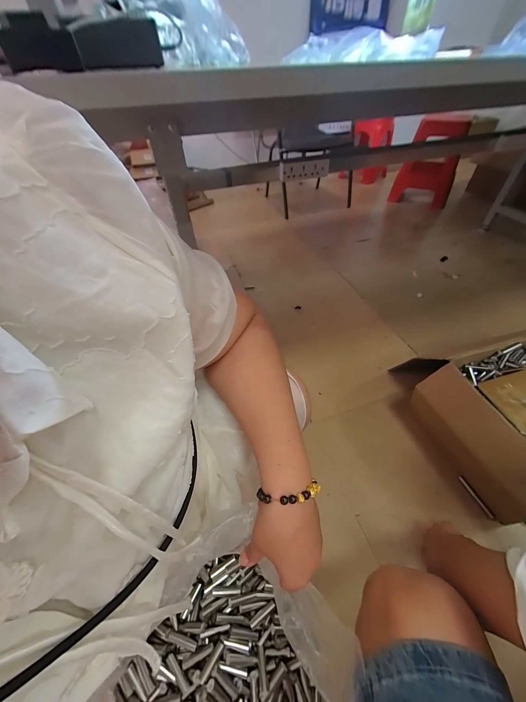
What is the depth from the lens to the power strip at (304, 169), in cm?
84.3
